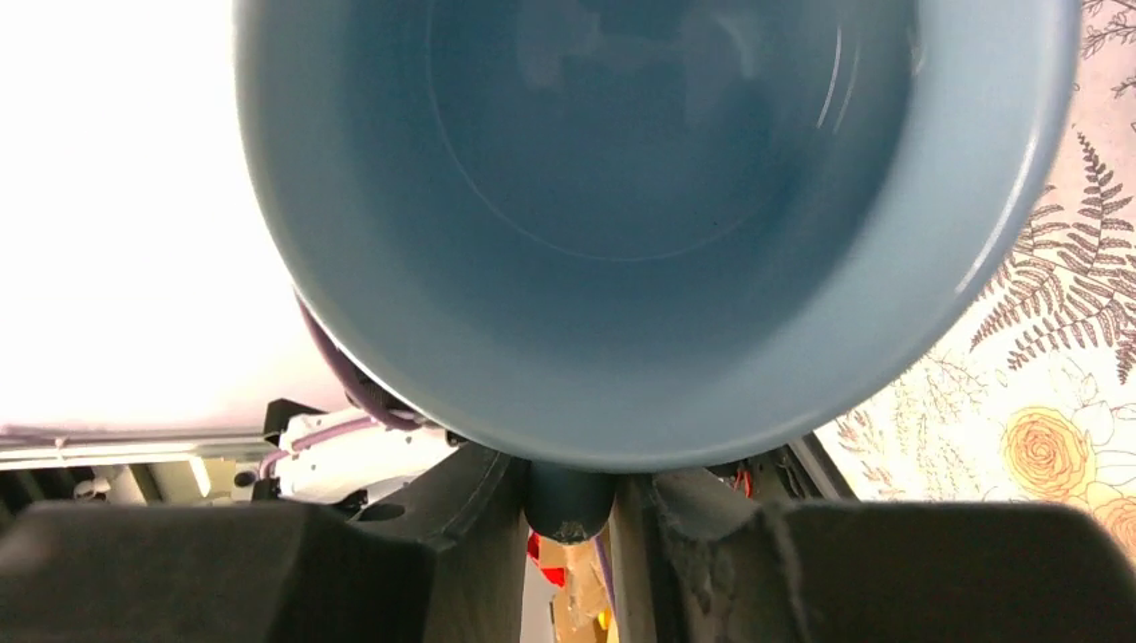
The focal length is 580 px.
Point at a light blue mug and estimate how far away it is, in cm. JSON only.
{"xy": [645, 215], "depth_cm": 11.8}
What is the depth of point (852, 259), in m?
0.090
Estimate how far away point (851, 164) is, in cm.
9.8
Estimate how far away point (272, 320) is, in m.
0.742
